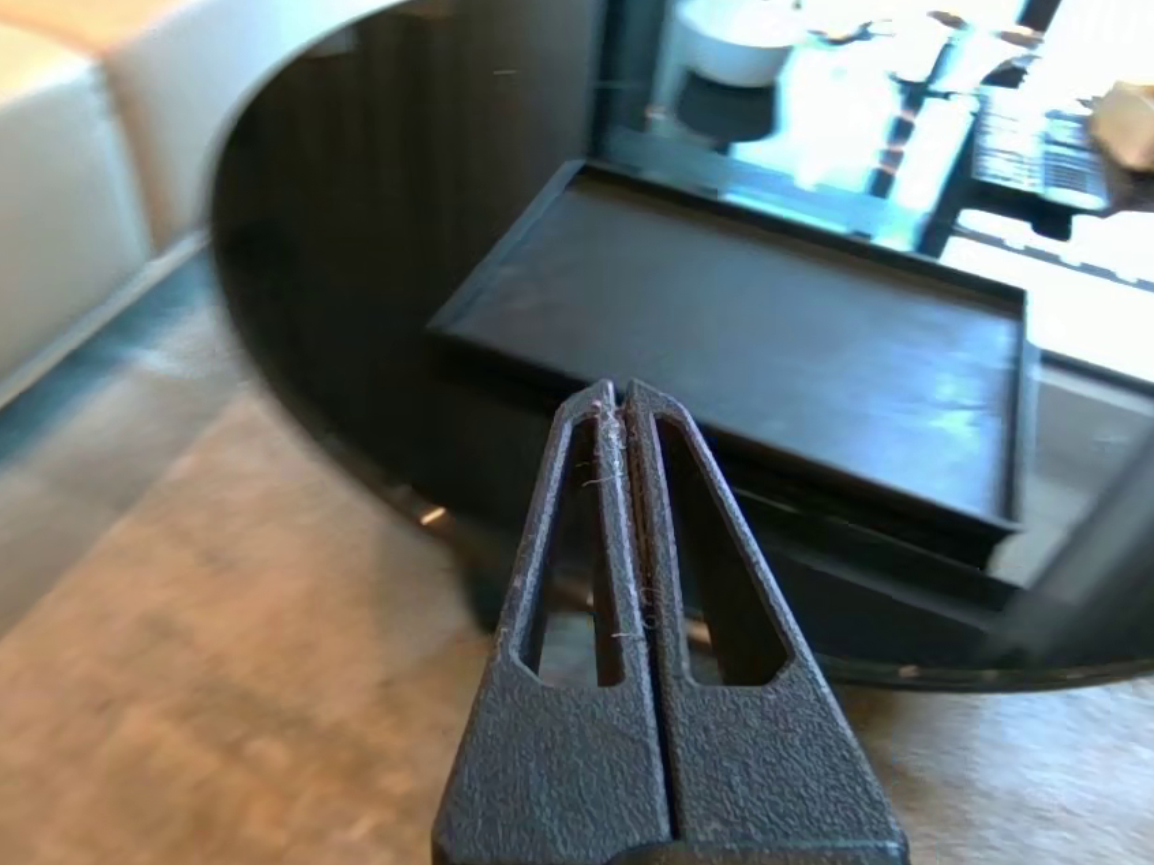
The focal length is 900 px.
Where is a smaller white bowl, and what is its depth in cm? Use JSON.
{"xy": [745, 29], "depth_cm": 84.2}
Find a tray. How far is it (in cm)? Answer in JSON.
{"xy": [836, 349], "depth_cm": 56.6}
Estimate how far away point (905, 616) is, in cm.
45.1
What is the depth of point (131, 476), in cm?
106.0
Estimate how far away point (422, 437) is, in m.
0.52
